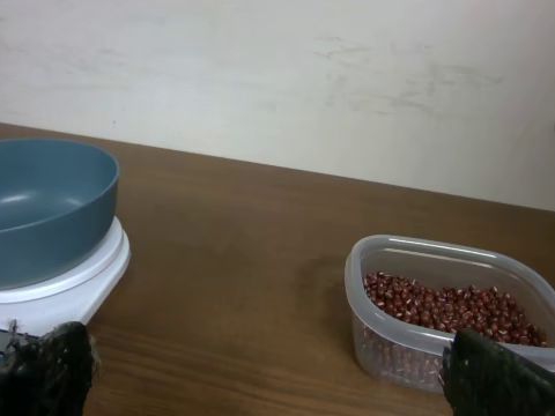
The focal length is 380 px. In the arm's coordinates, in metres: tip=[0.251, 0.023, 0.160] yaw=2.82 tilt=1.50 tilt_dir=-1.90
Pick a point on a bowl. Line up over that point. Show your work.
Bowl: at (13, 198)
Spot straight below the gripper: below the picture
Gap right in the picture ≈ -0.243 m
Gap up in the picture ≈ 0.249 m
Picture right, in the arm's axes = (cos(yaw), sin(yaw)) = (cos(2.82), sin(2.82)) = (-0.949, 0.316)
Picture up, in the arm's axes = (-sin(yaw), cos(yaw)) = (-0.316, -0.949)
Move = gap right * picture right + gap up * picture up = -0.243 * (-0.949, 0.316) + 0.249 * (-0.316, -0.949) = (0.152, -0.313) m
New position = tip + move = (0.251, 0.023) + (0.152, -0.313) = (0.403, -0.290) m
Length of the move = sqrt(0.152^2 + (-0.313)^2) = 0.348 m
Lined up before moving (within 0.02 m)? 0.348 >= 0.02, so no
